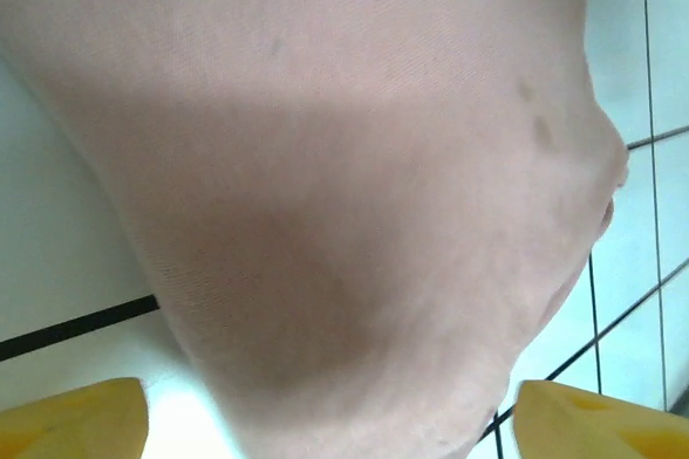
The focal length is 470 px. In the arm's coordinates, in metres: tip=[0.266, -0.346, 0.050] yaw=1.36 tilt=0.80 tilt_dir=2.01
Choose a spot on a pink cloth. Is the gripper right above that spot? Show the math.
Pink cloth: pixel (355, 153)
Spot straight below the gripper: (255, 368)
Offset right in the image ~ 0.031 m
Offset up in the image ~ 0.056 m
Image right, in the arm's axes = (cos(yaw), sin(yaw)) = (cos(1.36), sin(1.36)) = (0.209, 0.978)
Image up, in the arm's axes = (-sin(yaw), cos(yaw)) = (-0.978, 0.209)
Move = offset right * image right + offset up * image up = 0.031 * (0.209, 0.978) + 0.056 * (-0.978, 0.209) = (-0.048, 0.042) m
Goal = tip + move = (0.266, -0.346) + (-0.048, 0.042) = (0.218, -0.304) m
Length of the move = sqrt((-0.048)**2 + 0.042**2) = 0.064 m
Lined up (within 0.02 m)? 0.064 >= 0.02, so no
